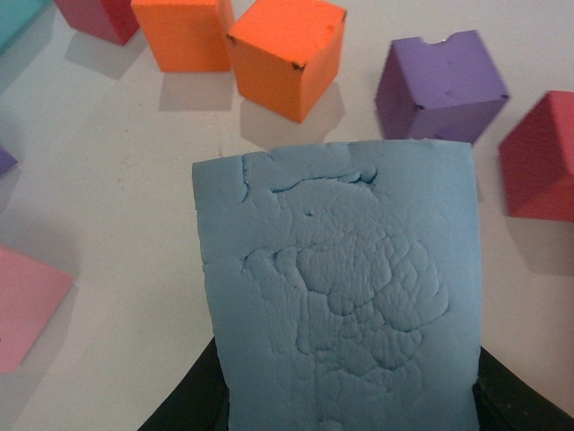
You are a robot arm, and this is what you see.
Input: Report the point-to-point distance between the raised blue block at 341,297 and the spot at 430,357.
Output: Around 2.0 cm
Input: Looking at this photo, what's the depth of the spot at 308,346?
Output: Around 6.7 cm
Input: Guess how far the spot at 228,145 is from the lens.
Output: Around 28.2 cm
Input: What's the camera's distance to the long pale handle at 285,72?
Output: Not in this picture
